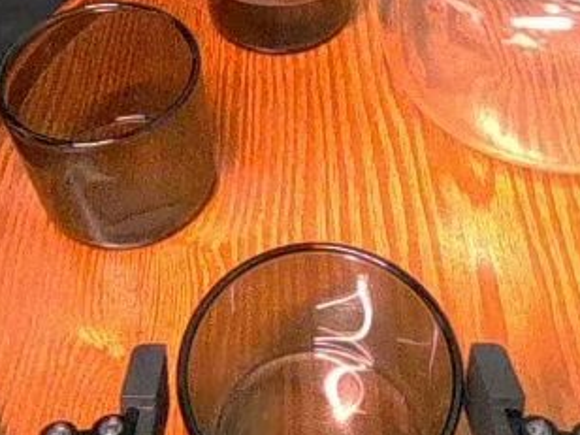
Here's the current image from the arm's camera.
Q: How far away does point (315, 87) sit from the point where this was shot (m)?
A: 0.31m
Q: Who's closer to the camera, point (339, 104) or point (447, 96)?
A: Point (447, 96)
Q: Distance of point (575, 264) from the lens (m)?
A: 0.25m
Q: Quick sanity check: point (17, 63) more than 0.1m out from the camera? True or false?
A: True
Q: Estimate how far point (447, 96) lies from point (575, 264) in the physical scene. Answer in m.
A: 0.07m
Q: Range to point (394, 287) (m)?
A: 0.19m
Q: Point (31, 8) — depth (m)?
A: 0.35m
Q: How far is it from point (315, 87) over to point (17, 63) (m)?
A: 0.12m
